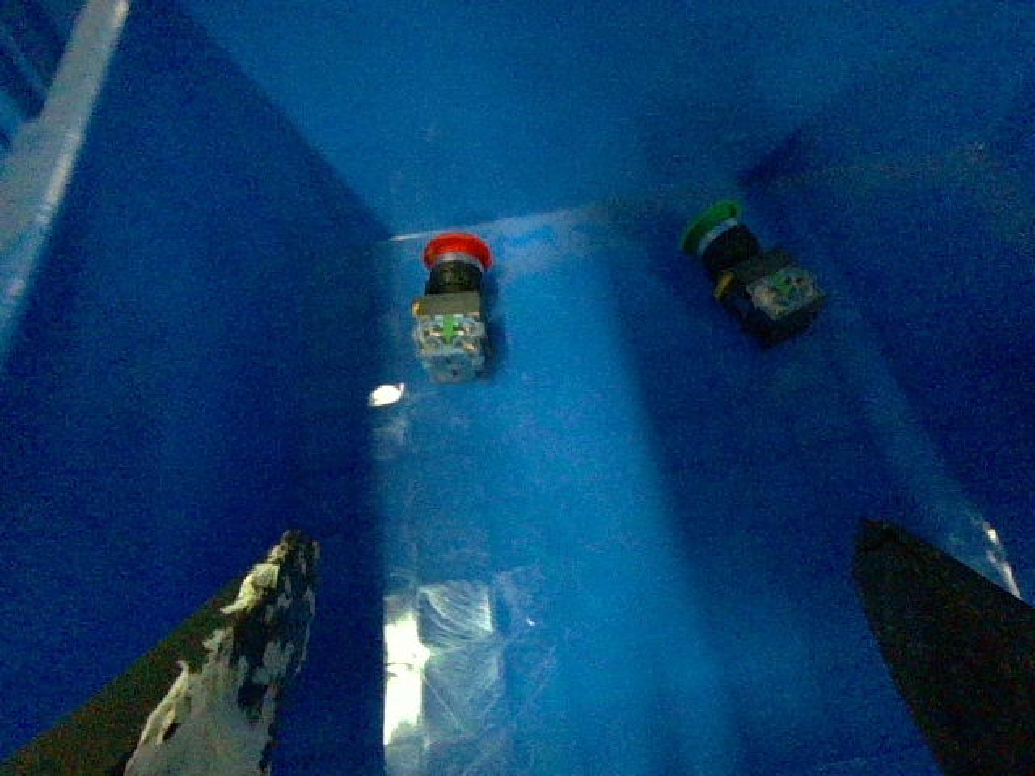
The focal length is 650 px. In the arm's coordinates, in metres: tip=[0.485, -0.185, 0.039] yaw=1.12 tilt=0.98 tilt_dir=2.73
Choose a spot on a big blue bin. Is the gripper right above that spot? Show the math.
Big blue bin: pixel (534, 552)
Where the gripper would land: (587, 648)
Offset right in the image ≈ -0.021 m
Offset up in the image ≈ 0.041 m
Image right, in the arm's axes = (cos(yaw), sin(yaw)) = (cos(1.12), sin(1.12)) = (0.436, 0.900)
Image up, in the arm's axes = (-sin(yaw), cos(yaw)) = (-0.900, 0.436)
Move = offset right × image right + offset up × image up = -0.021 × (0.436, 0.900) + 0.041 × (-0.900, 0.436) = (-0.046, -0.001) m
Goal = tip + move = (0.485, -0.185) + (-0.046, -0.001) = (0.439, -0.186) m
Distance to move = √((-0.046)² + (-0.001)²) = 0.046 m
Lined up (within 0.02 m)? 0.046 ≥ 0.02, so no
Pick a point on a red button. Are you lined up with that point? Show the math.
Red button: pixel (455, 306)
Where the gripper would land: (587, 648)
Offset right in the image ≈ -0.056 m
Offset up in the image ≈ 0.162 m
Image right, in the arm's axes = (cos(yaw), sin(yaw)) = (cos(1.12), sin(1.12)) = (0.436, 0.900)
Image up, in the arm's axes = (-sin(yaw), cos(yaw)) = (-0.900, 0.436)
Move = offset right × image right + offset up × image up = -0.056 × (0.436, 0.900) + 0.162 × (-0.900, 0.436) = (-0.170, 0.020) m
Goal = tip + move = (0.485, -0.185) + (-0.170, 0.020) = (0.315, -0.165) m
Distance to move = √((-0.170)² + 0.020²) = 0.171 m
Lined up (within 0.02 m)? 0.171 ≥ 0.02, so no
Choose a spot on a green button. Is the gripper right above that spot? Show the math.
Green button: pixel (752, 272)
Where the gripper would land: (587, 648)
Offset right in the image ≈ 0.095 m
Offset up in the image ≈ 0.179 m
Image right, in the arm's axes = (cos(yaw), sin(yaw)) = (cos(1.12), sin(1.12)) = (0.436, 0.900)
Image up, in the arm's axes = (-sin(yaw), cos(yaw)) = (-0.900, 0.436)
Move = offset right × image right + offset up × image up = 0.095 × (0.436, 0.900) + 0.179 × (-0.900, 0.436) = (-0.120, 0.164) m
Goal = tip + move = (0.485, -0.185) + (-0.120, 0.164) = (0.365, -0.021) m
Distance to move = √((-0.120)² + 0.164²) = 0.203 m
Lined up (within 0.02 m)? 0.203 ≥ 0.02, so no
